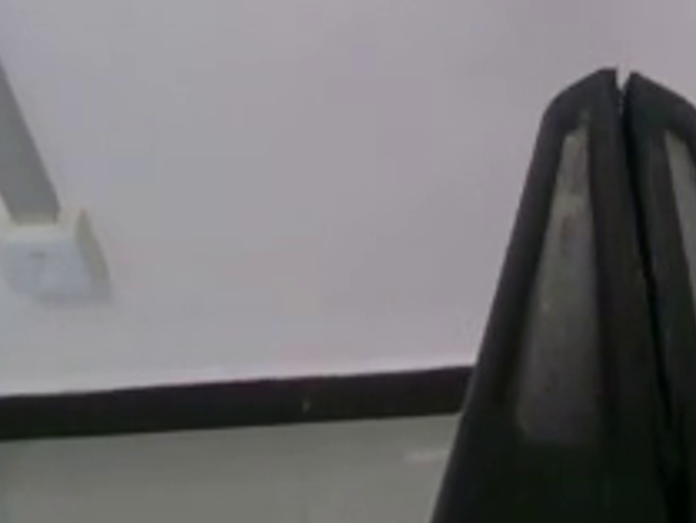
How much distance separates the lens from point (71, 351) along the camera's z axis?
0.903 m

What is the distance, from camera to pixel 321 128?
0.737m

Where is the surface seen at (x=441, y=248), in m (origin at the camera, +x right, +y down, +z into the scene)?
(0.070, -0.011, 0.811)

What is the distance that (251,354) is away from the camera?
0.902m

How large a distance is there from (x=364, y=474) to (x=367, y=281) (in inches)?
6.97

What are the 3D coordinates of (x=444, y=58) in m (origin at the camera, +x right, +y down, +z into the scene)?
(0.062, -0.132, 0.694)

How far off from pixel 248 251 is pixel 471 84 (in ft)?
0.714

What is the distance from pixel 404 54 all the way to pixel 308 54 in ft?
0.201

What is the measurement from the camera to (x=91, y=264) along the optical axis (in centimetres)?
81.8

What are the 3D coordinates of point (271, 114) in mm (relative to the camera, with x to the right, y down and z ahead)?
(-49, -98, 732)

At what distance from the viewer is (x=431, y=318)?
86.5 centimetres

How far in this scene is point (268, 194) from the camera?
0.780 meters

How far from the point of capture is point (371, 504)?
2.969 feet

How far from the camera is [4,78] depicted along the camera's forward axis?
71.8cm

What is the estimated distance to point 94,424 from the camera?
954 mm

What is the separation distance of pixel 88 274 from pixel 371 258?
200 mm
